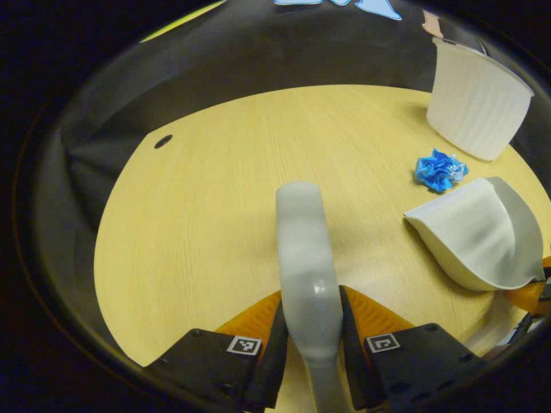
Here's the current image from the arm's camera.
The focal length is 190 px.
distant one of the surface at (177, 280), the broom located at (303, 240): The surface at (177, 280).
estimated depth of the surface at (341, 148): 23.8 cm.
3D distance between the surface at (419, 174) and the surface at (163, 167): 42.0 cm.
